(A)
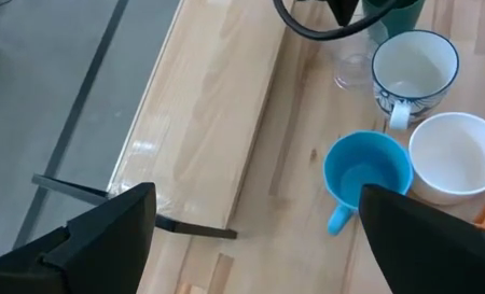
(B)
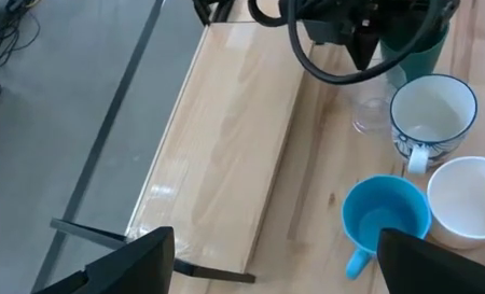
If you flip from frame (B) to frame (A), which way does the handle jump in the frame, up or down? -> Up
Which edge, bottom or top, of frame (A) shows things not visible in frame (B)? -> Bottom
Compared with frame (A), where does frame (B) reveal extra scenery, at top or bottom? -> Top
